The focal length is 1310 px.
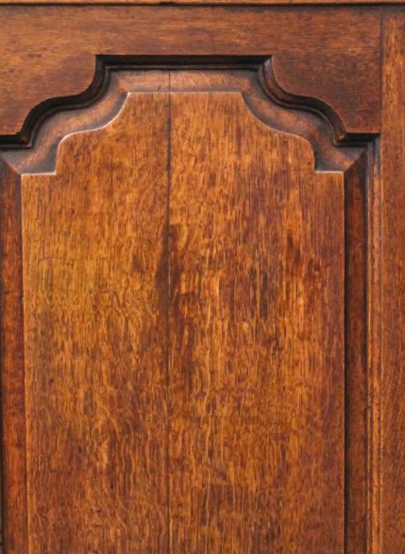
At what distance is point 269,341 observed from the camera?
144 centimetres

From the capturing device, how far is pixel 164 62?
1410 mm

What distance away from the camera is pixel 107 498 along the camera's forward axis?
4.71 feet

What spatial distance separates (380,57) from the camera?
142 cm

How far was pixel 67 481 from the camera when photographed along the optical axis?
1.43 meters

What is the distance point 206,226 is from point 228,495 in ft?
0.98

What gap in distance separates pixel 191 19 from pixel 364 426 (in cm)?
48

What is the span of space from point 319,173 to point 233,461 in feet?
1.08

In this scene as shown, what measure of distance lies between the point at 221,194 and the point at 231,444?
10.8 inches

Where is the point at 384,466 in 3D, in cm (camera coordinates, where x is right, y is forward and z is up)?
(20, 145, -21)

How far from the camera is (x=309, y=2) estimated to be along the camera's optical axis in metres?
1.41

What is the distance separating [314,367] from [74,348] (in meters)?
0.27

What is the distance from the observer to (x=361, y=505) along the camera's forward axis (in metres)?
1.46

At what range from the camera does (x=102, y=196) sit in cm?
141

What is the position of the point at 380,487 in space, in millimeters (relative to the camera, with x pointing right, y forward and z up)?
(200, 1449, -235)

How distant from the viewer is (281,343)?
4.72 ft

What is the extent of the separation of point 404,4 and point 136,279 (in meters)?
0.41

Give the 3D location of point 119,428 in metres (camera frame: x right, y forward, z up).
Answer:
(-0.09, 1.43, -0.17)
